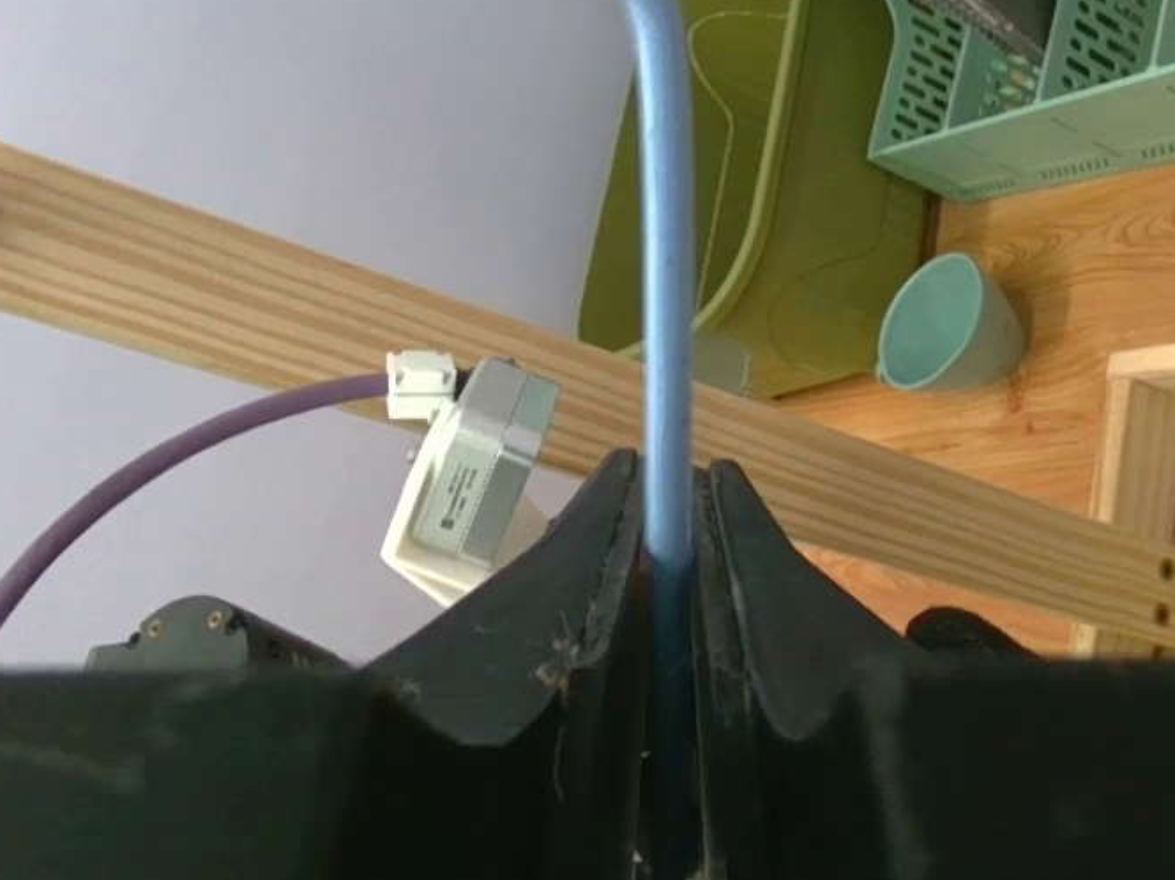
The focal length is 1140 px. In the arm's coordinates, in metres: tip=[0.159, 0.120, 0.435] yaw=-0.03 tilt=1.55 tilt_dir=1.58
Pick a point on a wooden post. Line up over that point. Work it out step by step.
Wooden post: pixel (89, 255)
Spot straight below the gripper: right of the picture
Offset right in the picture ≈ -0.198 m
Offset up in the picture ≈ 0.150 m
Picture right, in the arm's axes = (cos(yaw), sin(yaw)) = (cos(-0.03), sin(-0.03)) = (1.000, -0.030)
Picture up, in the arm's axes = (-sin(yaw), cos(yaw)) = (0.030, 1.000)
Move = offset right × picture right + offset up × picture up = -0.198 × (1.000, -0.030) + 0.150 × (0.030, 1.000) = (-0.194, 0.156) m
Goal = tip + move = (0.159, 0.120) + (-0.194, 0.156) = (-0.035, 0.276) m
Distance to move = √((-0.194)² + 0.156²) = 0.249 m
Already lined up (within 0.02 m)? 0.249 ≥ 0.02, so no
